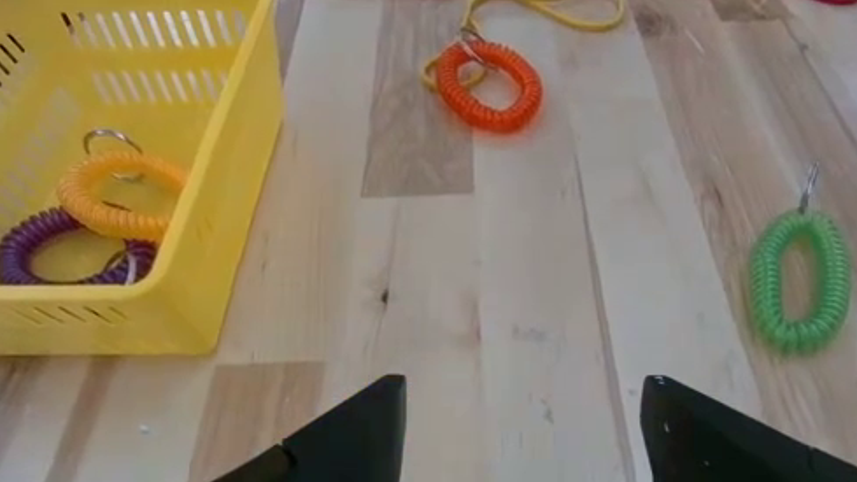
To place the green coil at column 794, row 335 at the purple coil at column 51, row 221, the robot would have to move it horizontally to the left in the image.
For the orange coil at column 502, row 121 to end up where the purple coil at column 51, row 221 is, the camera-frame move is 17.1 cm to the left, 4.8 cm down and 3.5 cm back.
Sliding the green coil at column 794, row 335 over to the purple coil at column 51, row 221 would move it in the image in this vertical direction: up.
